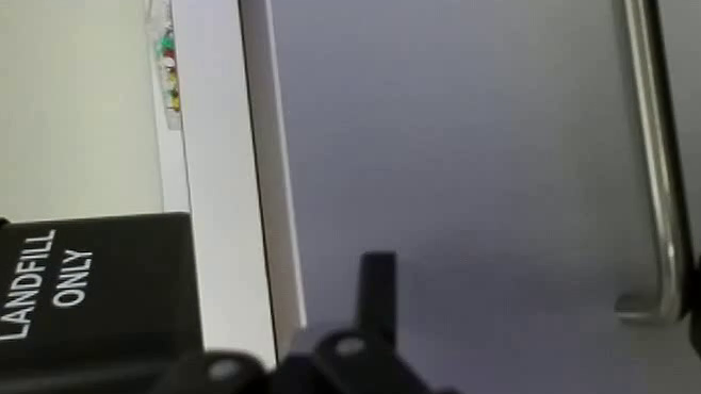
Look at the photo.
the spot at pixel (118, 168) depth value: 1.071 m
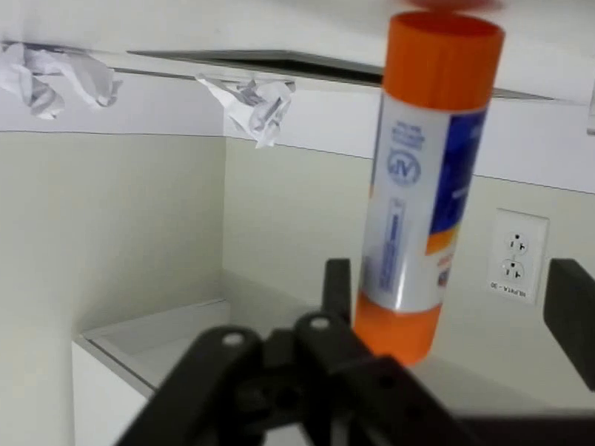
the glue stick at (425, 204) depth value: 0.150 m
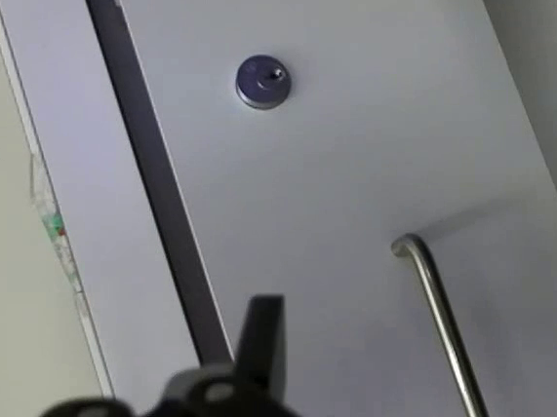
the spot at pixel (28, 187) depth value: 0.952 m
